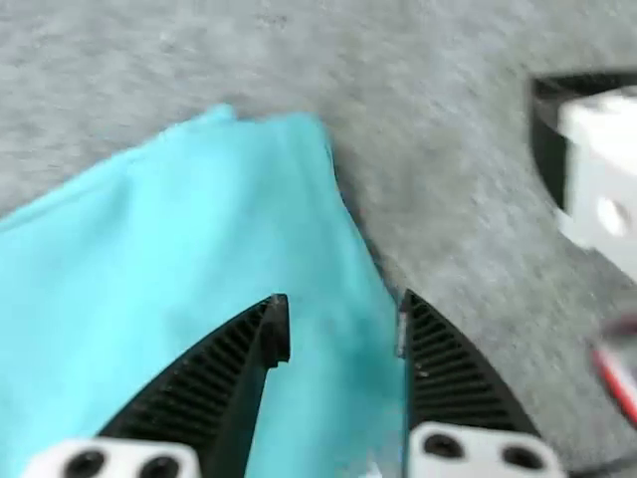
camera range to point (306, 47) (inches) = 8.7
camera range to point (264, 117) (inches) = 8.4
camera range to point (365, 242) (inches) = 8.4
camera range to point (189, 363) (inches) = 3.9
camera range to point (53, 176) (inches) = 7.9
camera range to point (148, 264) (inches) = 7.9
